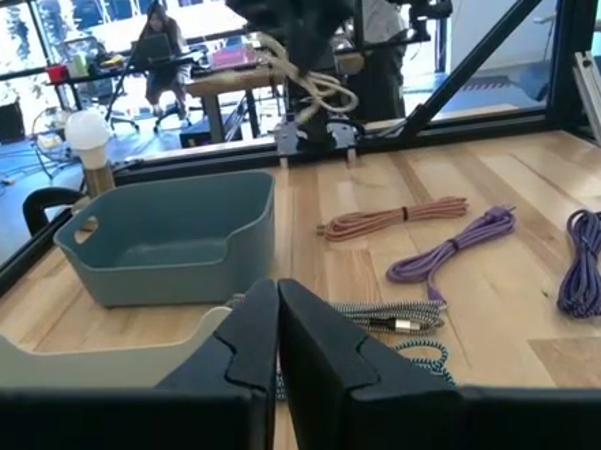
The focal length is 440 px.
the grey bin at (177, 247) left or right of hand: left
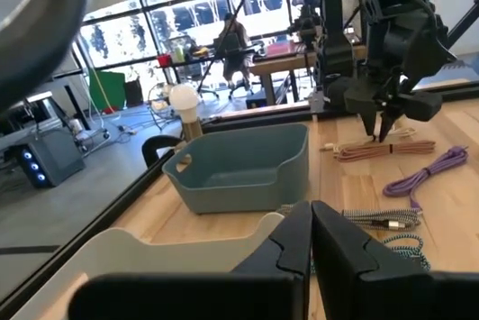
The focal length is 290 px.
the grey bin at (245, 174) left or right of hand: left
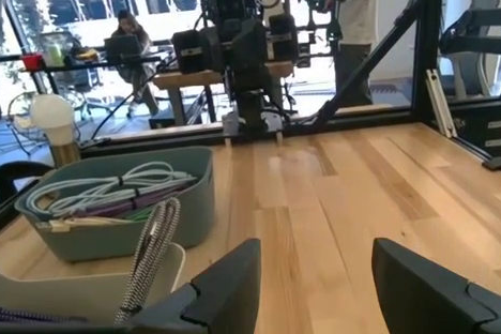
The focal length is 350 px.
the grey bin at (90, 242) left or right of hand: left
